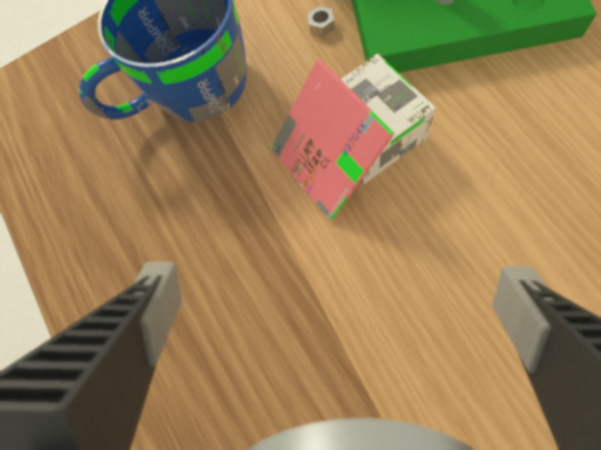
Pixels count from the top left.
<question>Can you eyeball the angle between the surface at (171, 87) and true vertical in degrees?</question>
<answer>3</answer>
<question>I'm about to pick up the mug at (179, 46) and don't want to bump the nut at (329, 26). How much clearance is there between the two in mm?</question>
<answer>55</answer>
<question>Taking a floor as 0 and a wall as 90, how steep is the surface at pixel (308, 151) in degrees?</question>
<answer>49</answer>
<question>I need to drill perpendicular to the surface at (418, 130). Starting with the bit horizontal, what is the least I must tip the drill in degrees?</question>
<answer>0</answer>
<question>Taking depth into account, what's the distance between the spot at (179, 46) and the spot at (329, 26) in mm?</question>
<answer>121</answer>
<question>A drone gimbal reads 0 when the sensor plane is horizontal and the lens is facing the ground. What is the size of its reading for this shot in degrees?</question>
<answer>22</answer>
